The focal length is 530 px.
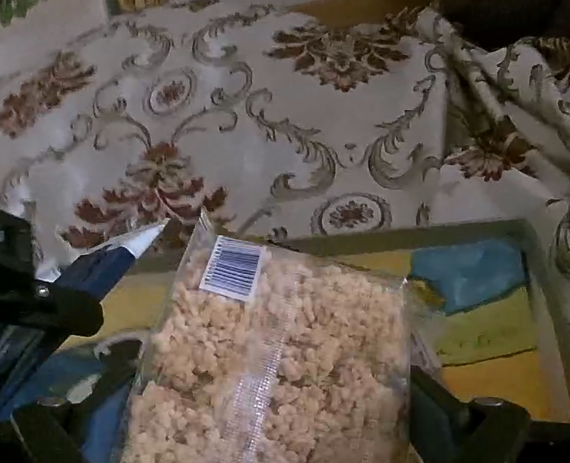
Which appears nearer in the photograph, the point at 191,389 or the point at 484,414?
the point at 484,414

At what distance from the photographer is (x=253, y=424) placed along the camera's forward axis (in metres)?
0.11

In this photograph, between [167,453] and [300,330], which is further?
[300,330]

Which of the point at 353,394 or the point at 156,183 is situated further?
the point at 156,183

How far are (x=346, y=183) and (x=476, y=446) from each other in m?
0.40

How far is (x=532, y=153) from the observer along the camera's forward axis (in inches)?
15.74

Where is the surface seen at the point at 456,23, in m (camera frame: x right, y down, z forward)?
(0.241, -0.293, 0.684)

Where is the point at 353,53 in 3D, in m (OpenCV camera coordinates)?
(0.080, -0.205, 0.589)

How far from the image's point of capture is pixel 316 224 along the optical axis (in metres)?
0.42

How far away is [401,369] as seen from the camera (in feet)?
0.42

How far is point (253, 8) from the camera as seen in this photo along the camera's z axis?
71.1 cm

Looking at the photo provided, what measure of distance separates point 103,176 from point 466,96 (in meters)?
0.39

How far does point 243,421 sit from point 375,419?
0.03 m

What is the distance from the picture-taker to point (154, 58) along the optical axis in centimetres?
63.7

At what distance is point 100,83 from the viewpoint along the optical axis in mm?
620

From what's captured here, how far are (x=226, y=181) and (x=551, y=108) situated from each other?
12.02 inches

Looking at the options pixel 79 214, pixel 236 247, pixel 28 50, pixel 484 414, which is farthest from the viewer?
pixel 28 50

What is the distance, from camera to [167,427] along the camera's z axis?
10.9 centimetres

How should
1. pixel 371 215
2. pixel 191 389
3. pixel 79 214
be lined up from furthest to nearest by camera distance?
pixel 79 214 → pixel 371 215 → pixel 191 389

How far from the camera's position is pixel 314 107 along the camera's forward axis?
1.791 ft

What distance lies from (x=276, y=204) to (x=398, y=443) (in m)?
0.36

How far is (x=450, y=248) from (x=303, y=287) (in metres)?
0.19

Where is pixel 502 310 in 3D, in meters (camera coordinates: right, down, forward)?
(0.115, 0.041, 0.263)
